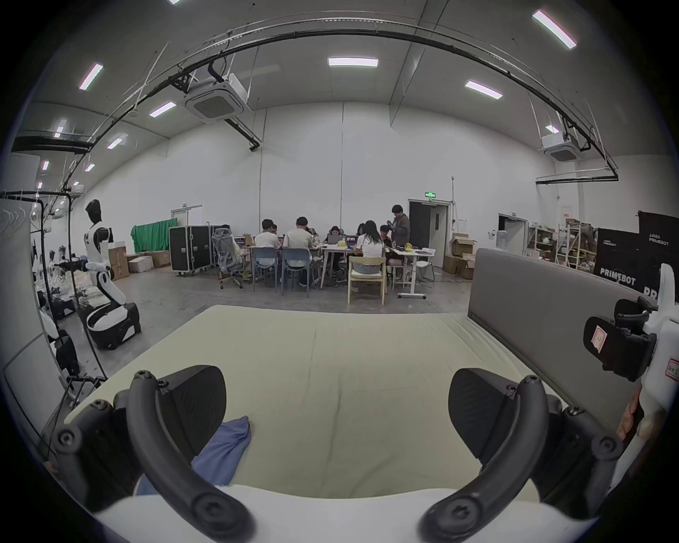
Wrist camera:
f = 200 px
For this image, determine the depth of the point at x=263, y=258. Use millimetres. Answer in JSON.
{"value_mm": 3329}
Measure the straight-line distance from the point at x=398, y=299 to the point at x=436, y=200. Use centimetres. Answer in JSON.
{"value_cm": 429.3}
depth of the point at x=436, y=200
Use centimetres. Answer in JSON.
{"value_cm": 568.9}
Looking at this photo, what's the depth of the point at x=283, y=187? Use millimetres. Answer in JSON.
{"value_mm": 5677}
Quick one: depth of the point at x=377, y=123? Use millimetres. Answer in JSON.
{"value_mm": 5194}
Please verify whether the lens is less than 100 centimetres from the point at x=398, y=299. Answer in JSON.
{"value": false}
